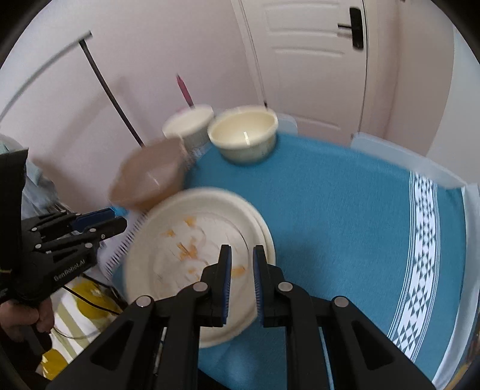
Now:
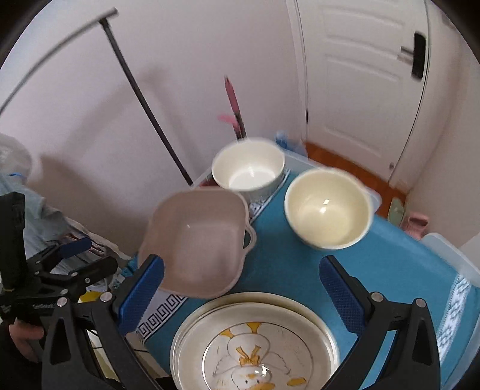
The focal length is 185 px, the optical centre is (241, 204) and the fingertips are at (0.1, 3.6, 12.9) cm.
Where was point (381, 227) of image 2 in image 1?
[303, 143]
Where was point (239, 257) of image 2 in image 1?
[175, 176]
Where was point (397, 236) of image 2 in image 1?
[323, 148]
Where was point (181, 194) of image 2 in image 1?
[138, 153]
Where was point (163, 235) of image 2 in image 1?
[128, 183]
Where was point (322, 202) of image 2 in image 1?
[245, 134]
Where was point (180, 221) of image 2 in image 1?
[140, 172]
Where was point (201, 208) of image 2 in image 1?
[154, 158]
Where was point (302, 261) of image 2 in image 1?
[231, 175]
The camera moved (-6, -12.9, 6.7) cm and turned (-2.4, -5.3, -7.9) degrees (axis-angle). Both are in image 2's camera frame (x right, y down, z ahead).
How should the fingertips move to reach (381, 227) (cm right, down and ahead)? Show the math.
Same point in image 1: (303, 143)
Lens distortion: too large to triangulate
Estimated depth ≈ 20.3 cm
Right of the camera ≈ 19.7 cm
Down from the camera ≈ 3.2 cm
Offset = (right, down, depth) - fingertips = (19.7, 3.2, 20.3) - (0.1, 3.6, 12.9) = (19.6, -0.4, 7.4) cm
Would the fingertips close on that exact spot? no
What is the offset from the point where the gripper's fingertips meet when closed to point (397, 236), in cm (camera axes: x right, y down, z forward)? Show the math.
Same point in image 1: (323, 148)
Lens distortion: too large to triangulate
Estimated depth ≈ 18.8 cm
Right of the camera ≈ 22.1 cm
Down from the camera ≈ 4.5 cm
Offset = (right, down, depth) - fingertips = (22.1, 4.5, 18.8) - (0.1, 3.6, 12.9) = (22.0, 0.9, 5.9) cm
Would the fingertips close on that exact spot? no
